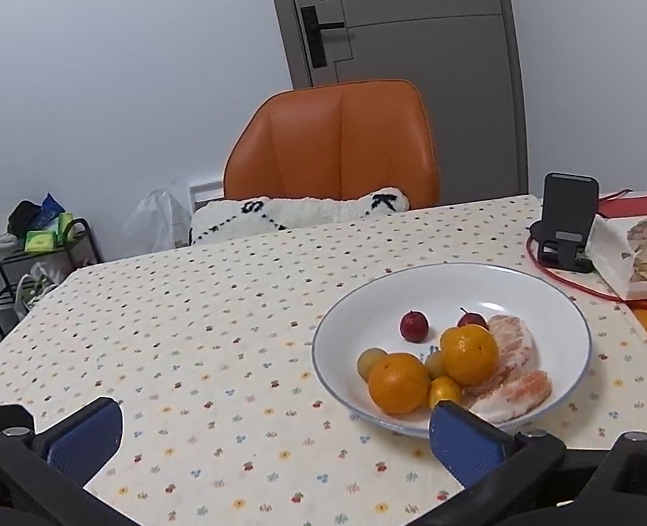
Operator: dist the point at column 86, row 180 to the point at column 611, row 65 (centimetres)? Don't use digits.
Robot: one hundred ninety-six centimetres
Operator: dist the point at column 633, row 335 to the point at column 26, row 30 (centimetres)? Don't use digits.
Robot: two hundred eighteen centimetres
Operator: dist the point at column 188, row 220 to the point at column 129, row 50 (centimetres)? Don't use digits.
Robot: seventy-three centimetres
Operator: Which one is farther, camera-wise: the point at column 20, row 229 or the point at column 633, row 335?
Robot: the point at column 20, row 229
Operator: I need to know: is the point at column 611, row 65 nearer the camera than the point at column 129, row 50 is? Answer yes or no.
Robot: yes
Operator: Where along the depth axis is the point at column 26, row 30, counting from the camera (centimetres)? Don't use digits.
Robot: one hundred fifty-six centimetres
